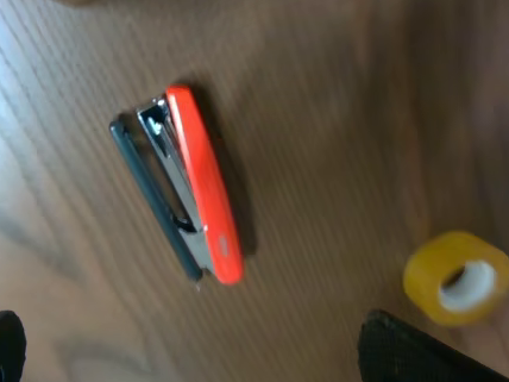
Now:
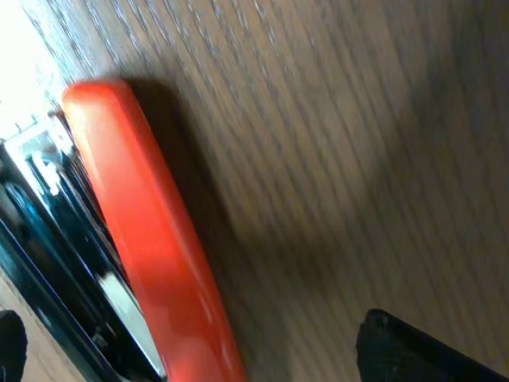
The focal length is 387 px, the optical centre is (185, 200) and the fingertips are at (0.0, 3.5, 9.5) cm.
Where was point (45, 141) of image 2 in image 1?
[155, 111]
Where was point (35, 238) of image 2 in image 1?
[146, 155]
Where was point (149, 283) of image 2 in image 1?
[196, 167]
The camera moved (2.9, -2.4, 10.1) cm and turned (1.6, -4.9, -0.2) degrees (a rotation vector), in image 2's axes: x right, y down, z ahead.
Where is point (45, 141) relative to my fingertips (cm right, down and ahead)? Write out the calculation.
Same point in image 1: (155, 111)
Lens distortion: small
Corrected for the turn = (155, 111) rotated by (-1.6, 4.9, 0.2) degrees = (189, 123)
Shift in x = 189 - 45 = 144 px
Pixels from centre = 189 - 185 = 4 px
Depth = (focal length × move right - pixels from centre × move ahead) / shift = (387 × 2.9 - 4 × 10.1) / 144 = (1122.3 - 40.4) / 144 = 1081.9 / 144 = 7.5 cm
Right of the camera = (x - centre x) × depth / focal length = (45 - 185) × 7.5 / 387 = -2.7 cm
Down from the camera = (y - centre y) × depth / focal length = (141 - 200) × 7.5 / 387 = -1.1 cm
Offset = (right, down, depth) - fingertips = (-2.7, -1.1, 7.5) - (0.0, 3.5, 9.5) = (-2.7, -4.6, -2.0) cm
Is that point where the fingertips would close? no
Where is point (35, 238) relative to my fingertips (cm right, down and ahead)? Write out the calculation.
Same point in image 1: (146, 155)
Lens distortion: small
Corrected for the turn = (146, 155) rotated by (-1.6, 4.9, 0.2) degrees = (179, 166)
Shift in x = 179 - 35 = 144 px
Pixels from centre = 179 - 185 = -6 px
Depth = (focal length × move right - pixels from centre × move ahead) / shift = (387 × 2.9 - (-6) × 10.1) / 144 = (1122.3 - (-60.6)) / 144 = 1182.9 / 144 = 8.2 cm
Right of the camera = (x - centre x) × depth / focal length = (35 - 185) × 8.2 / 387 = -3.2 cm
Down from the camera = (y - centre y) × depth / focal length = (238 - 200) × 8.2 / 387 = 0.8 cm
Offset = (right, down, depth) - fingertips = (-3.2, 0.8, 8.2) - (0.0, 3.5, 9.5) = (-3.2, -2.7, -1.3) cm
Is that point where the fingertips would close? no
